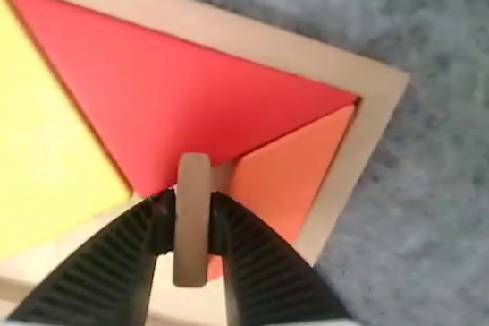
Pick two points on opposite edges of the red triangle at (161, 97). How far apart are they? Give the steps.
True size ≈ 4.8 cm
Edge pixels: (133, 186), (180, 40)
Apparent size = √((180 - 133)² + (186 - 40)²) = 153 px
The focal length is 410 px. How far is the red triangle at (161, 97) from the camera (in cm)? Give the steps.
Distance = focal length · true size / apparent size = 410 · 4.8 / 153 = 12.9 cm
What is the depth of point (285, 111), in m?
0.12
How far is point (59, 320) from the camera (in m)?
0.08
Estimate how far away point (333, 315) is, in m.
0.08
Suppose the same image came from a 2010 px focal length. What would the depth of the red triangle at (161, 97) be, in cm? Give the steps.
Distance = focal length · true size / apparent size = 2010 · 4.8 / 153 = 63.1 cm
